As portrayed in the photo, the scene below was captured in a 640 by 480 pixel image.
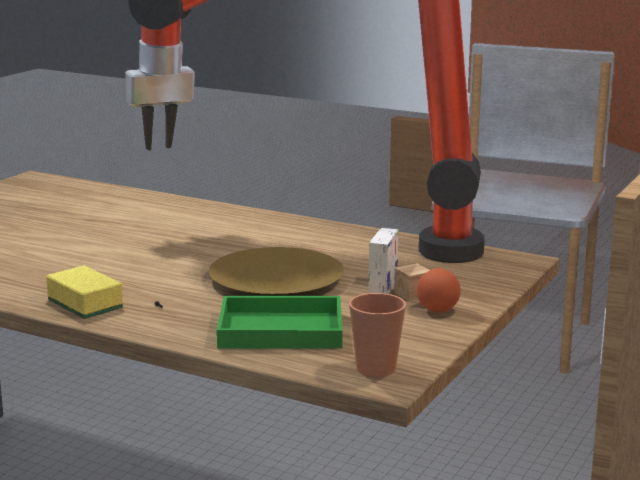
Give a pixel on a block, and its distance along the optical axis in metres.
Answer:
[408,280], 1.806 metres

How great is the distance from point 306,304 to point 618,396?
56.3 centimetres

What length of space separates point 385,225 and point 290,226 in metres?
2.431

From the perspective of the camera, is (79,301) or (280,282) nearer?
(79,301)

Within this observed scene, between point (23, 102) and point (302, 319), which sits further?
point (23, 102)

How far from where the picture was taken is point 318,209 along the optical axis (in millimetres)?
4778

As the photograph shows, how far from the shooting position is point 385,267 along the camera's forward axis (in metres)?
1.810

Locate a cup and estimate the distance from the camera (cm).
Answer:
[376, 332], 152.6 cm

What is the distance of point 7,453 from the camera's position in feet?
9.361

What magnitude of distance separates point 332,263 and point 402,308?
41.1cm

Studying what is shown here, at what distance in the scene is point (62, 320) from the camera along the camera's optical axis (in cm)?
173.6

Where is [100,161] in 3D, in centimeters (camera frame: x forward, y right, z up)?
(549.0, -103.5, 37.0)

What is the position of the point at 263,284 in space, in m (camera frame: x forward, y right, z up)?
(1.870, -0.091, -0.072)

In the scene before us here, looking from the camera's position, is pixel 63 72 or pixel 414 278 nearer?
pixel 414 278

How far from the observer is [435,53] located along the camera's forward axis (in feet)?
6.220

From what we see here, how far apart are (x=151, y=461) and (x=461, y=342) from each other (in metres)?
1.363

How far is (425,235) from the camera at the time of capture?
201.1 cm

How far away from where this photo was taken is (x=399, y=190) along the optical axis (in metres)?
4.788

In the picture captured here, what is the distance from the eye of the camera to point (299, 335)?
64.40 inches
